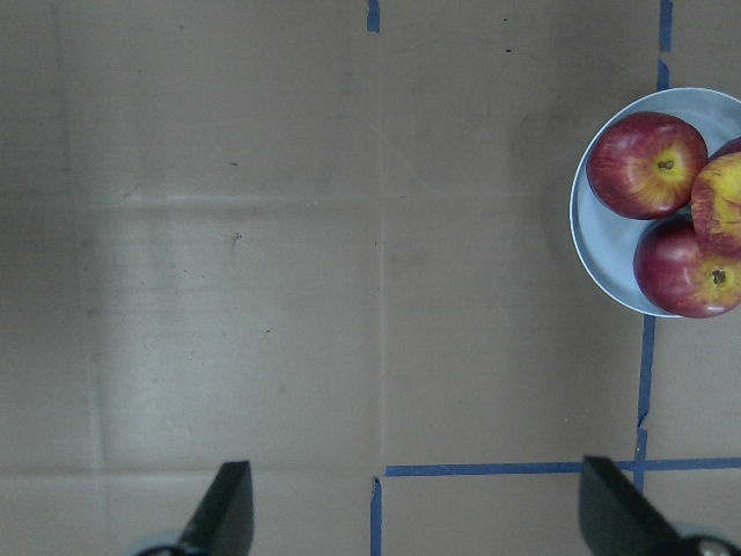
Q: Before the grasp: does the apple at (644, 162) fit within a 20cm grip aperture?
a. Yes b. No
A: a.
